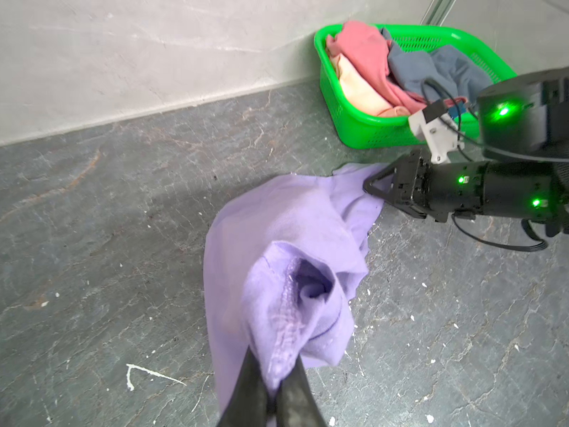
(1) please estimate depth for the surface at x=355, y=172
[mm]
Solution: The distance from the camera to the surface at x=355, y=172 is 401 millimetres.
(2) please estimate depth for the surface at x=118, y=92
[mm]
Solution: The distance from the camera to the surface at x=118, y=92 is 412 millimetres.
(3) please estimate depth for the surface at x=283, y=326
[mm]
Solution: The distance from the camera to the surface at x=283, y=326 is 73 millimetres.
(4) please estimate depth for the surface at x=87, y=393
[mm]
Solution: The distance from the camera to the surface at x=87, y=393 is 251 millimetres.
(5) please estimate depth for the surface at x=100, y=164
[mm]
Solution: The distance from the camera to the surface at x=100, y=164 is 380 millimetres.
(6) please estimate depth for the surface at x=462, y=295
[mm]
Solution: The distance from the camera to the surface at x=462, y=295 is 355 millimetres.
